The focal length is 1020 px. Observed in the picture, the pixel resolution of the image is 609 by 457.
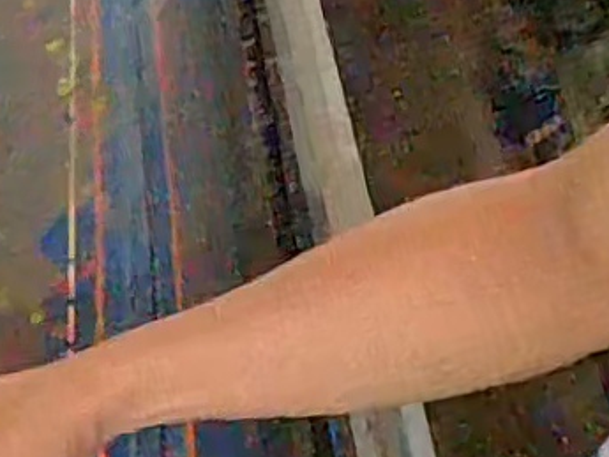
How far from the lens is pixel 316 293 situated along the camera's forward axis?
49.6 centimetres

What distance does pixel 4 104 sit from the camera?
698 millimetres

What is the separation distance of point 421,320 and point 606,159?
0.107 metres

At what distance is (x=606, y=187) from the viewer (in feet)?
1.509

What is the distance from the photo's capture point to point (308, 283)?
496 millimetres

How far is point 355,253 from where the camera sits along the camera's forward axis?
0.495 meters

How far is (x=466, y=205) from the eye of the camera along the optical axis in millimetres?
490

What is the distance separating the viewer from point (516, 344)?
48.6cm

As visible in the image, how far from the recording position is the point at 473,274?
48.8 centimetres

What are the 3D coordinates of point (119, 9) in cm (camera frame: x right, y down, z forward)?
(-14.3, -16.9, 77.1)

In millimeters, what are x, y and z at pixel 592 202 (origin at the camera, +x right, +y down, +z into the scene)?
(118, -13, 467)

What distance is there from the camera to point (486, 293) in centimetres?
48.7

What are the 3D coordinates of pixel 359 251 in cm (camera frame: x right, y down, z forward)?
(2.3, 1.0, 49.5)
